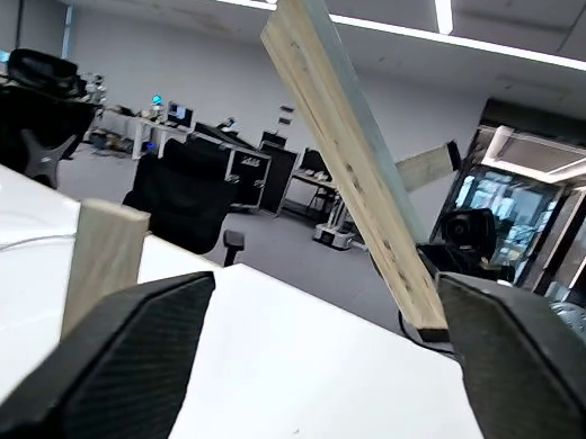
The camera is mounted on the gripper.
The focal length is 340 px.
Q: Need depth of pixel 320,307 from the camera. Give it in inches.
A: 28.6 in
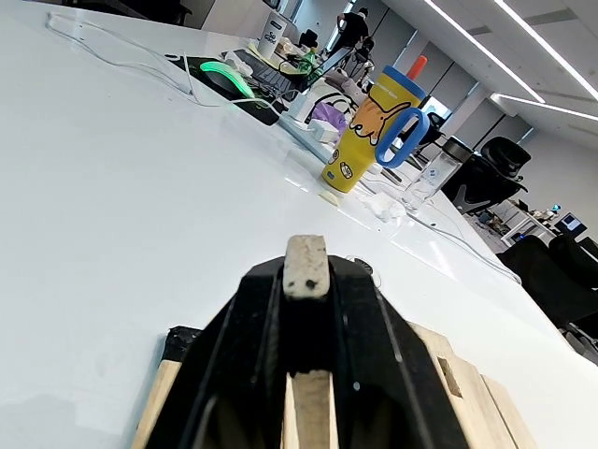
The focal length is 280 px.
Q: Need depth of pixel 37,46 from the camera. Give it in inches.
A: 12.8 in
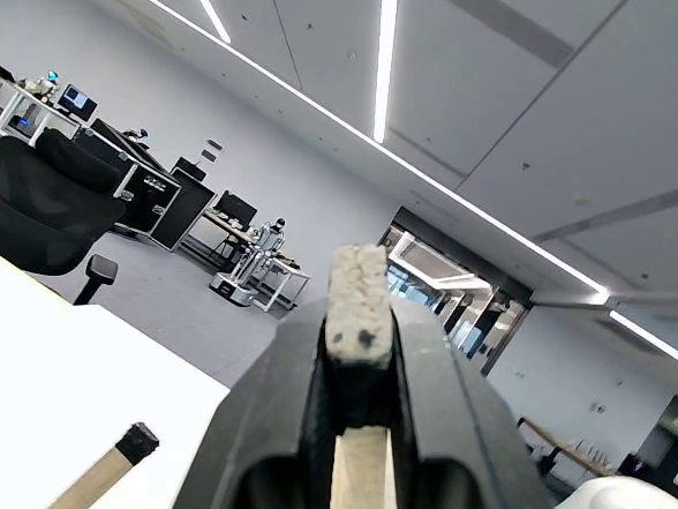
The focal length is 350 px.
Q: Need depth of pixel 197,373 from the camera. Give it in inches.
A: 28.0 in
